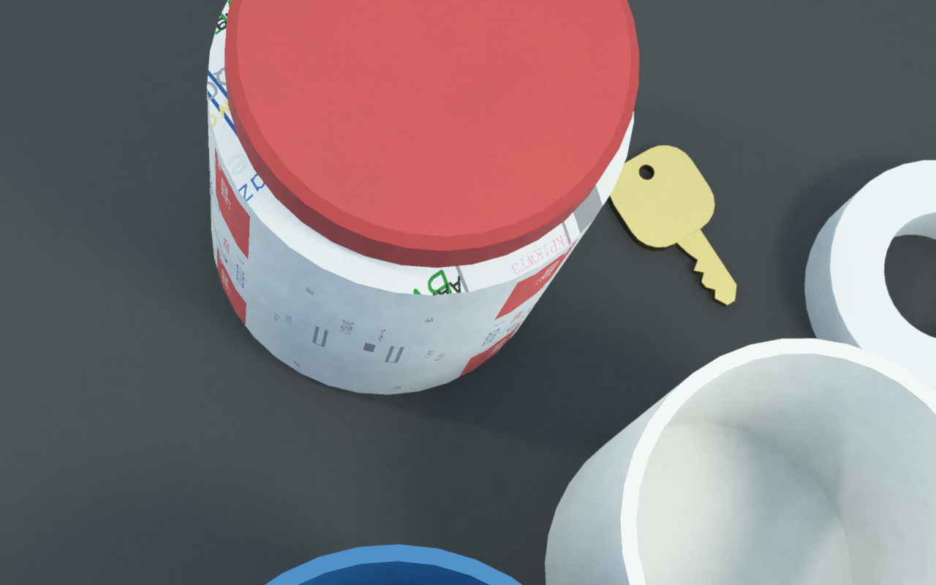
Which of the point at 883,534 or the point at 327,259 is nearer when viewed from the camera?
the point at 327,259

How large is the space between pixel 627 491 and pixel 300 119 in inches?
3.70

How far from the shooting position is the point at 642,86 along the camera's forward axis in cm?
43.6

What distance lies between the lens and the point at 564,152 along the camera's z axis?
30.2 centimetres

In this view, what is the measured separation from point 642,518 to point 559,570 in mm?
30

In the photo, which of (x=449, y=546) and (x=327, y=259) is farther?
(x=449, y=546)

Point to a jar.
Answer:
(409, 172)

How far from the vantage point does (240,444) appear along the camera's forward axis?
0.40 metres

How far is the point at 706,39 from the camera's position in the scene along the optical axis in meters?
0.44

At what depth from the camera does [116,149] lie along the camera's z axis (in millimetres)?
413

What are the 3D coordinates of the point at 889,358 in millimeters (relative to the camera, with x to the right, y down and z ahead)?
(99, 16, 406)

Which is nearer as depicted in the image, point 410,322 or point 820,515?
point 410,322

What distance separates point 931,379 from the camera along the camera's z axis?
40.6 cm

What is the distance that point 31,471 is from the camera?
0.39 meters

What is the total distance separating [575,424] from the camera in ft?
1.35

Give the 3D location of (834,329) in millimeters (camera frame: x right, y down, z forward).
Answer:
(88, 9, 413)

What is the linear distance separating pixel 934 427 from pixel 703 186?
0.347ft

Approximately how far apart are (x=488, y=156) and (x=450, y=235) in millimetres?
16
